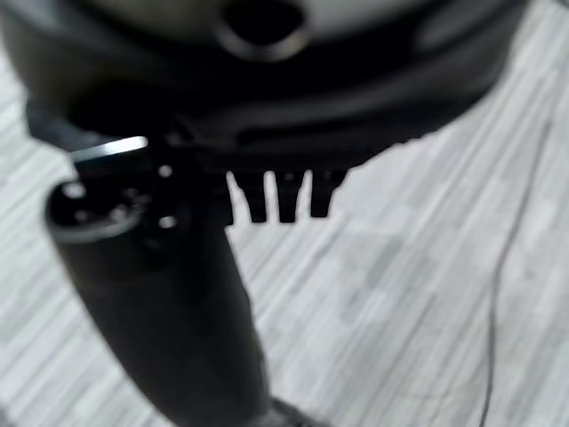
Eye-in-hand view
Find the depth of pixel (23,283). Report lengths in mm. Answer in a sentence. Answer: Pixel (23,283) lies at roughly 760 millimeters from the camera.
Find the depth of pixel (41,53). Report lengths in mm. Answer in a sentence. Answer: Pixel (41,53) lies at roughly 44 millimeters from the camera.
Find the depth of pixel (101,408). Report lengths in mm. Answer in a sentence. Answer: Pixel (101,408) lies at roughly 601 millimeters from the camera.
